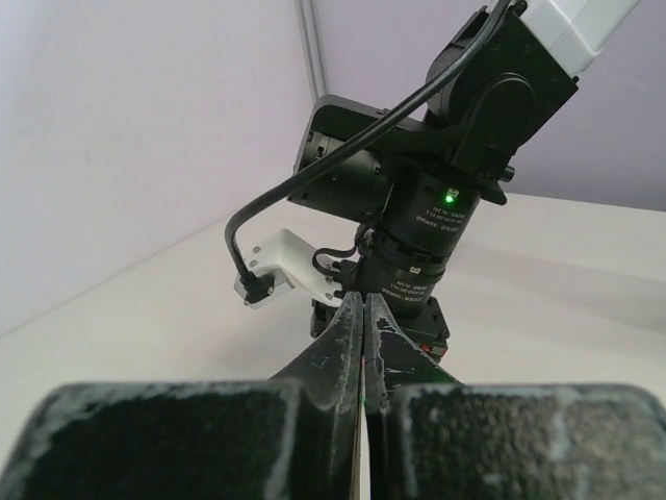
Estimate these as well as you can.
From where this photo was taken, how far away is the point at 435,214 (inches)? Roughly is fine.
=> 11
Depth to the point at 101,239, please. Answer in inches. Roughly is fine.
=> 26
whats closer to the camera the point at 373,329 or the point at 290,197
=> point at 373,329
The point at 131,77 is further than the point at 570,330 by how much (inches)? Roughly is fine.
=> 9
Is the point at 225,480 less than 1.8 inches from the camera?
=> Yep.
